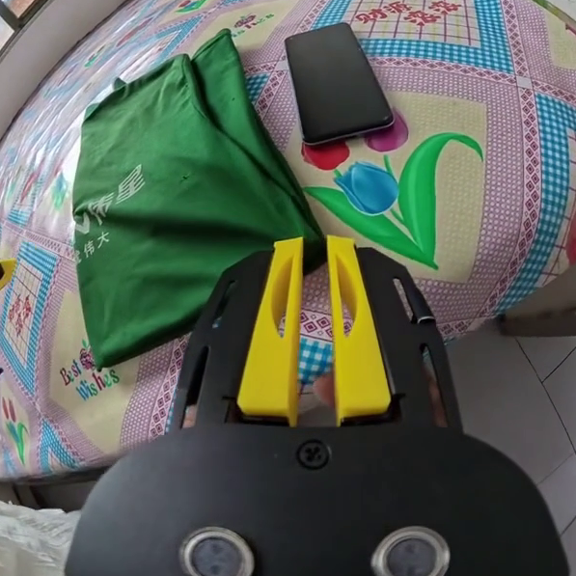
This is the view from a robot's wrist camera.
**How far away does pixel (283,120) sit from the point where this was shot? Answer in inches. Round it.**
11 inches

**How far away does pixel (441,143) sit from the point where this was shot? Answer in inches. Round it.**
9 inches

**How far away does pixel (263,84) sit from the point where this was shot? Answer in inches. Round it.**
12 inches

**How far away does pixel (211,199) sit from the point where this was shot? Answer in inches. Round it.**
11 inches

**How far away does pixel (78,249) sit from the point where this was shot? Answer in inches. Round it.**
14 inches

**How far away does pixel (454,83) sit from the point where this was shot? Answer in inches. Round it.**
9 inches

